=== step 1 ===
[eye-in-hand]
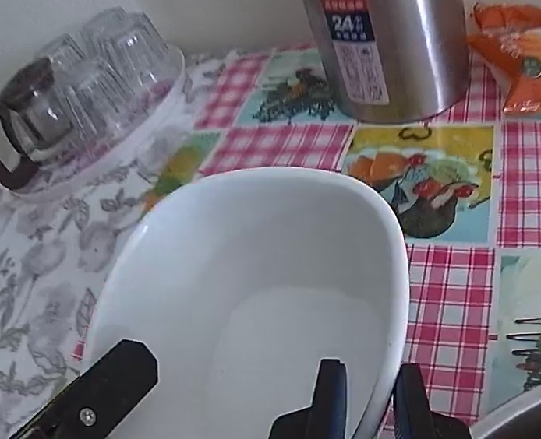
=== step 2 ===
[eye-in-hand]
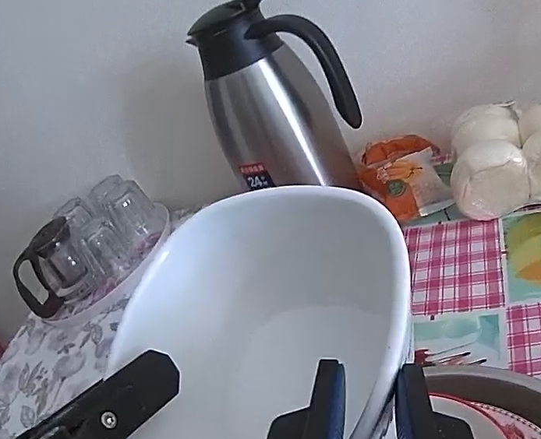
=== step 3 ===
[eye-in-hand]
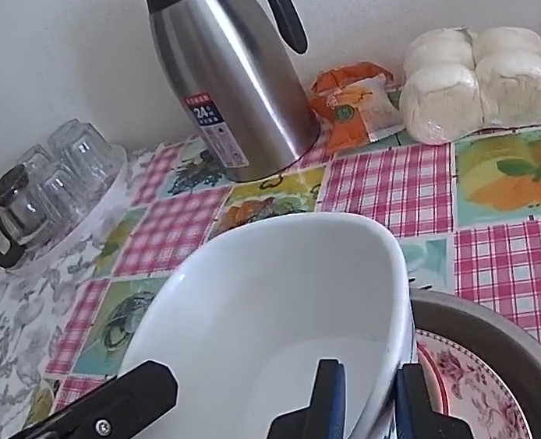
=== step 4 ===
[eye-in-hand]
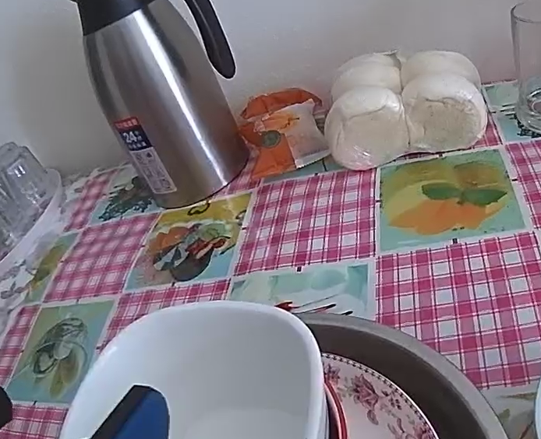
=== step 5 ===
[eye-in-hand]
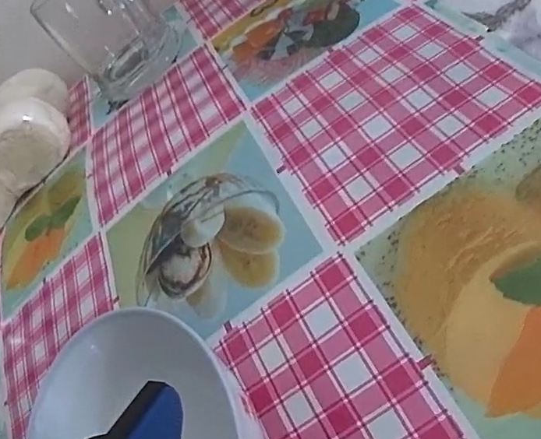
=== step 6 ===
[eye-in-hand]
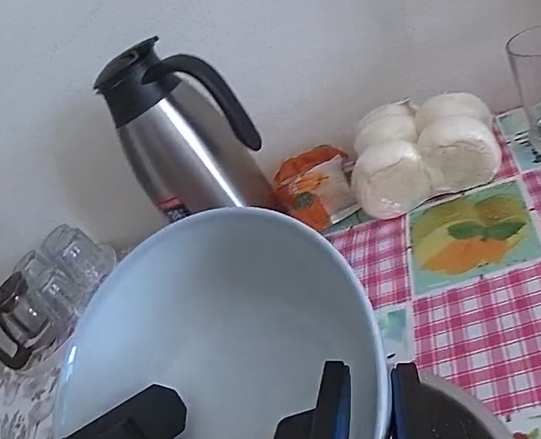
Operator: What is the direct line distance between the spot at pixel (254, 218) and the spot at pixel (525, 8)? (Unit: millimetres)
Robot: Roughly 508 mm.
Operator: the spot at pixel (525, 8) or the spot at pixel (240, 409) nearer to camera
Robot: The spot at pixel (240, 409).
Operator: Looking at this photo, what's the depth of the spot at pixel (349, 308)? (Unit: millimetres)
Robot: It's roughly 124 mm from the lens.
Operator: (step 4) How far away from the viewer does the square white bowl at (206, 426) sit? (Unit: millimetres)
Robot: Roughly 216 mm from the viewpoint.
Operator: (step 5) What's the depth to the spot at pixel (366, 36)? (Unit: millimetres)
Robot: I'd say 273 mm.
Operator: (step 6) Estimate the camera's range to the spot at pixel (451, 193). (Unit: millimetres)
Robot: The depth is 456 mm.
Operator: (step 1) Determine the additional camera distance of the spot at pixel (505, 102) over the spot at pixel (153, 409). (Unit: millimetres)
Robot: Something like 168 mm.
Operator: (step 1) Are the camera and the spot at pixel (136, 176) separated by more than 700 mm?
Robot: No.
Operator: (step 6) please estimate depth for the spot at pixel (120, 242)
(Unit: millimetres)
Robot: Maybe 825 mm.
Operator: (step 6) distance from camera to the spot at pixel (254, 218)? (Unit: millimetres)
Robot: The camera is 144 mm from the spot at pixel (254, 218).
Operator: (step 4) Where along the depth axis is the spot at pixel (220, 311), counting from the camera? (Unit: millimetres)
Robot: 195 mm.
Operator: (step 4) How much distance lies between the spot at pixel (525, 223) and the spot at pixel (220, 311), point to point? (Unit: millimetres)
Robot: Somewhere around 249 mm.
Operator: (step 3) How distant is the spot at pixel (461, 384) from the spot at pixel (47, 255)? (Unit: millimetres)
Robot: Looks like 593 mm.
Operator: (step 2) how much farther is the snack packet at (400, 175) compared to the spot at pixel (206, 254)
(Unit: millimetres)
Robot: My estimate is 295 mm.
